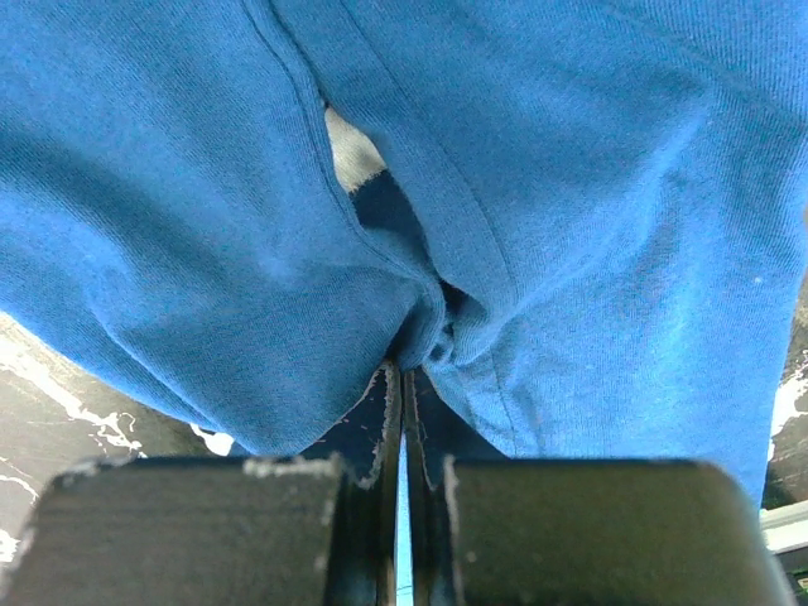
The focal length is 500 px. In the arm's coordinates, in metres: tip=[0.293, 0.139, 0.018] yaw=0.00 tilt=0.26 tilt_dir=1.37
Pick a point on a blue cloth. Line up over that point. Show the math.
Blue cloth: at (585, 251)
Going straight down, the gripper lands at: (403, 370)
Error right in the picture ≈ 0.051 m
Error up in the picture ≈ 0.036 m
Picture right, in the arm's axes = (cos(yaw), sin(yaw)) = (cos(0.00), sin(0.00)) = (1.000, 0.000)
Picture up, in the arm's axes = (-sin(yaw), cos(yaw)) = (0.000, 1.000)
Move = error right × picture right + error up × picture up = 0.051 × (1.000, 0.000) + 0.036 × (0.000, 1.000) = (0.051, 0.036) m
Goal = tip + move = (0.293, 0.139) + (0.051, 0.036) = (0.344, 0.175) m
Distance to move = √(0.051² + 0.036²) = 0.062 m
Lined up already (within 0.02 m)? 0.062 ≥ 0.02, so no
